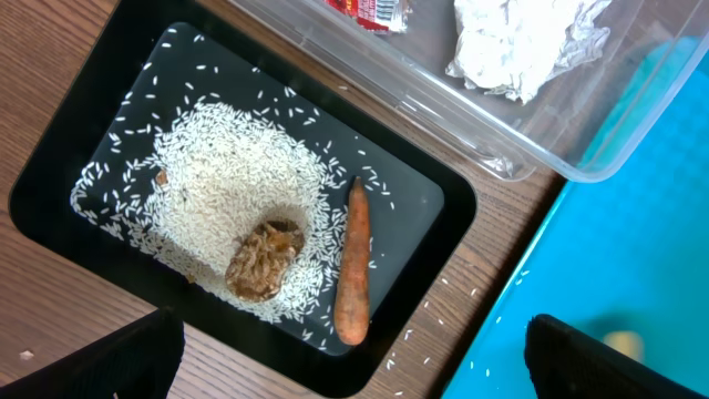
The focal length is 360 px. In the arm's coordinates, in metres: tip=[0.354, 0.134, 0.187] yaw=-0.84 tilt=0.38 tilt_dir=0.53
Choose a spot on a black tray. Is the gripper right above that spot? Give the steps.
Black tray: pixel (336, 376)
Spot straight below the gripper: (334, 222)
Offset right in the image ≈ 0.002 m
Offset up in the image ≈ -0.118 m
Image right, in the arm's axes = (cos(yaw), sin(yaw)) = (cos(-0.84), sin(-0.84)) = (0.667, -0.745)
Image up, in the arm's axes = (-sin(yaw), cos(yaw)) = (0.745, 0.667)
Move = offset right × image right + offset up × image up = 0.002 × (0.667, -0.745) + (-0.118) × (0.745, 0.667) = (-0.087, -0.080) m
Goal = tip + move = (0.354, 0.134) + (-0.087, -0.080) = (0.267, 0.054) m
Distance to move = √((-0.087)² + (-0.080)²) = 0.118 m
Lined up (within 0.02 m)? 0.118 ≥ 0.02, so no
